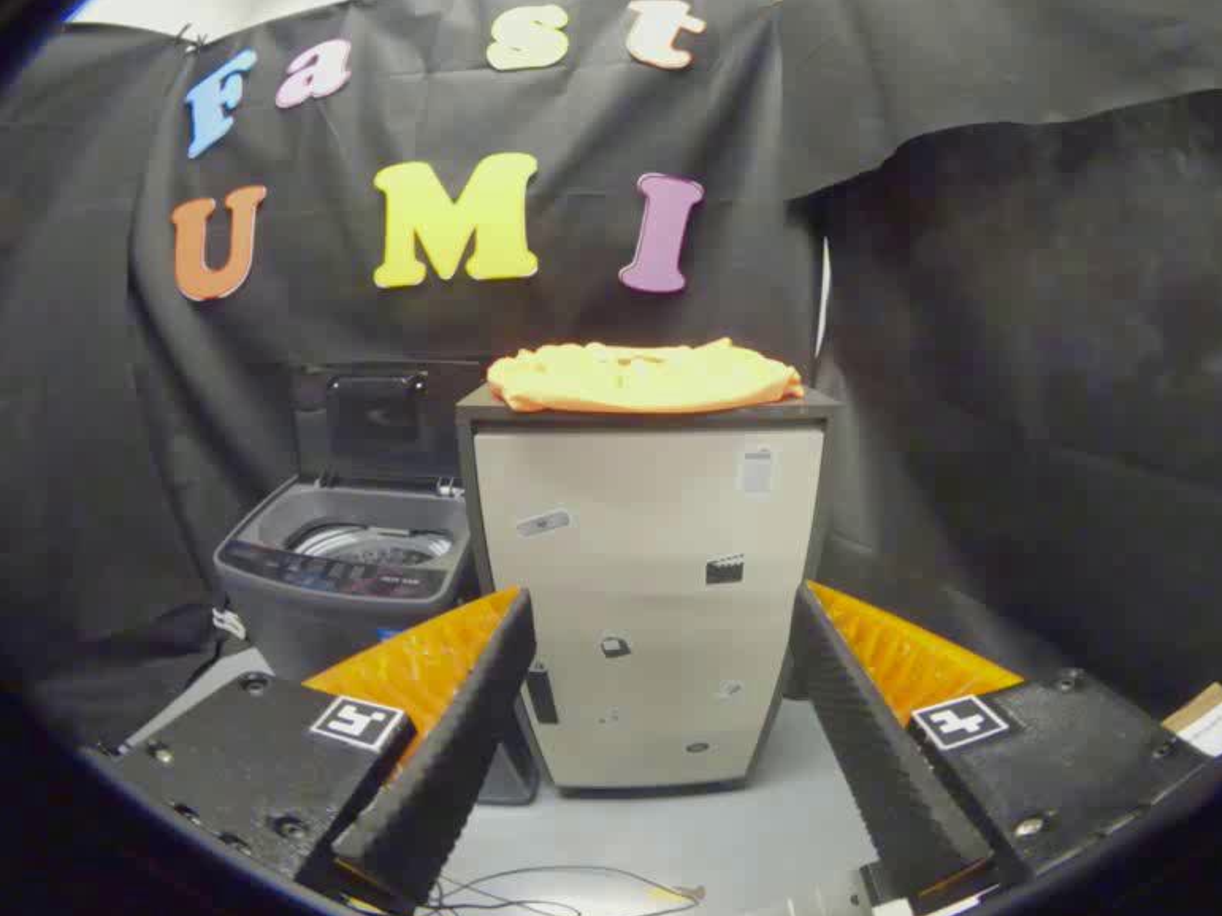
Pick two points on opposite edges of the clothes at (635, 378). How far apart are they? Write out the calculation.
Real size: about 31.1 cm
Edges: (487, 384), (799, 373)
Apparent size = sqrt((799 - 487)^2 + (384 - 373)^2) = 312 px
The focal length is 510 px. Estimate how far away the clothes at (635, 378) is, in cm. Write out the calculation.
Depth = focal length * real size / apparent size = 510 * 31.1 / 312 = 50.8 cm
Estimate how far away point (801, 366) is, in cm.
109.2
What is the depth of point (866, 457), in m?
0.956
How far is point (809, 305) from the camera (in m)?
1.066
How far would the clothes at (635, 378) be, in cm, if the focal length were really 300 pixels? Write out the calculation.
Depth = focal length * real size / apparent size = 300 * 31.1 / 312 = 29.9 cm
